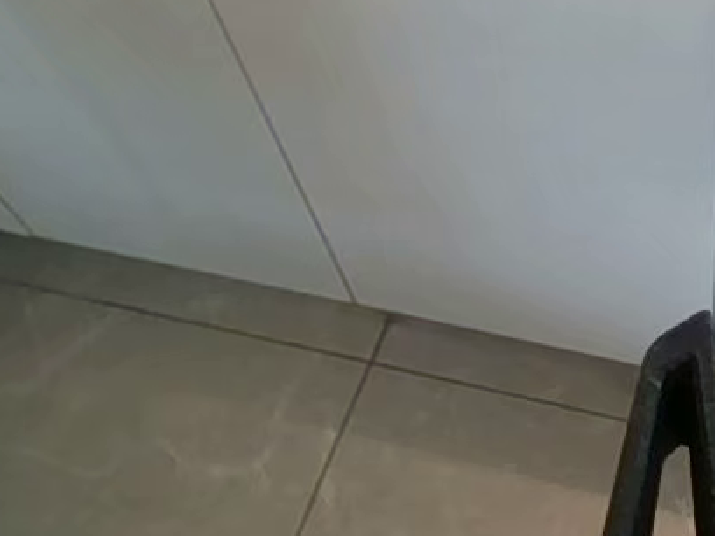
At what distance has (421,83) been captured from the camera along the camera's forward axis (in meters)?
0.690

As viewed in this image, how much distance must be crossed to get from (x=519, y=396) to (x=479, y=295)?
0.120 metres

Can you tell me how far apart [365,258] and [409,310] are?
0.075 meters

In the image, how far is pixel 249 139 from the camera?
821 mm

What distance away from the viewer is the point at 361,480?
3.124 feet

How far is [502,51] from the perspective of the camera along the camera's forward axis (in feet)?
2.088

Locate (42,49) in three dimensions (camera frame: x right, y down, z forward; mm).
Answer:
(-197, -139, 830)

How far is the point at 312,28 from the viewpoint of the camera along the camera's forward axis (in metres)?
0.690

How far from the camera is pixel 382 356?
0.998m

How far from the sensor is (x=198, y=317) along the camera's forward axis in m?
1.065

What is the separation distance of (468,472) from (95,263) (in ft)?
1.341

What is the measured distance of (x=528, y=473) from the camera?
91.4 cm

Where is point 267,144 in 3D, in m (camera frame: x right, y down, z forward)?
(-0.056, -0.082, 0.816)

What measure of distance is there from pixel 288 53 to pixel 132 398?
1.428ft

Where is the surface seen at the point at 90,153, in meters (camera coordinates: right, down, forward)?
(-0.191, -0.082, 0.928)

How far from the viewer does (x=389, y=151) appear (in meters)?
0.762
